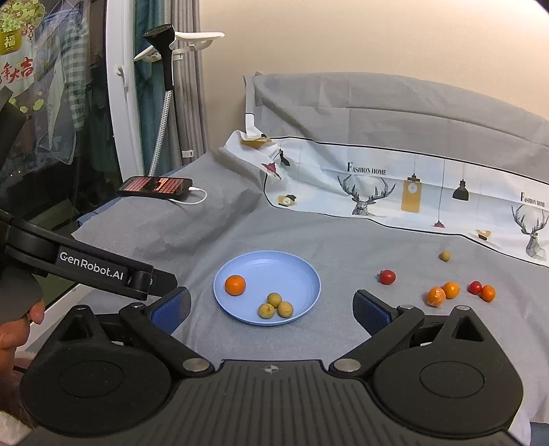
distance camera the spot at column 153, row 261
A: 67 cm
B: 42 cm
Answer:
B
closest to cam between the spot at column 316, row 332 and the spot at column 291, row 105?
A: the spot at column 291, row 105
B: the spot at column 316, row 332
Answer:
B
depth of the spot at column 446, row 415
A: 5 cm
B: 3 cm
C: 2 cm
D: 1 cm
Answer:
B
